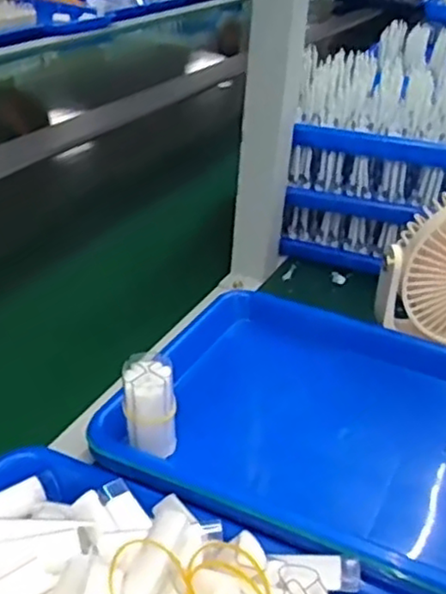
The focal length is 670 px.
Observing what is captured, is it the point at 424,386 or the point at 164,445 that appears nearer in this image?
the point at 164,445

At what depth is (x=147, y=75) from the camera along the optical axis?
2.462 m

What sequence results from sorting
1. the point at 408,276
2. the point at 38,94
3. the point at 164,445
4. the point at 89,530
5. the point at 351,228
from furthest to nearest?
the point at 38,94
the point at 351,228
the point at 408,276
the point at 164,445
the point at 89,530

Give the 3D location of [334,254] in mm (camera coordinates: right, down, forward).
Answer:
(129, -48, 768)

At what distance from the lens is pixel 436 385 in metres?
0.586

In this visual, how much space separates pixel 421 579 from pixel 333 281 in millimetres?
416

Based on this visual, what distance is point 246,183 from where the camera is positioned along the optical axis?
0.689 meters

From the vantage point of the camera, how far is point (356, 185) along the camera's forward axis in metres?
0.737

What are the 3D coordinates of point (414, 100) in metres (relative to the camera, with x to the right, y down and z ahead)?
(0.214, -0.218, 0.746)

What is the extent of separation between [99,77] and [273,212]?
1.965 metres

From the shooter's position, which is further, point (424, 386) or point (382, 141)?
point (382, 141)

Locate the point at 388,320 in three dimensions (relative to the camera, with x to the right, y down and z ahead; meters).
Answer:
(0.151, 0.022, 0.603)

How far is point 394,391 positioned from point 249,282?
0.676ft

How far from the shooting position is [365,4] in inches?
94.54

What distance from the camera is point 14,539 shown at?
0.356 metres

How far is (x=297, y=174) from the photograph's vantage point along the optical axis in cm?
74.5

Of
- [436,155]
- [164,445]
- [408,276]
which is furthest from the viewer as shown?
[436,155]

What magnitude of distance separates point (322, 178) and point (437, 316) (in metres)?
0.224

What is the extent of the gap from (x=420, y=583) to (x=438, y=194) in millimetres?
447

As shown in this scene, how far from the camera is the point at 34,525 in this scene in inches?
14.55

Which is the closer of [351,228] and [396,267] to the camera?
[396,267]

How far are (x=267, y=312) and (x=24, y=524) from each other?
32.8 cm

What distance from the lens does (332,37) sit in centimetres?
258.2
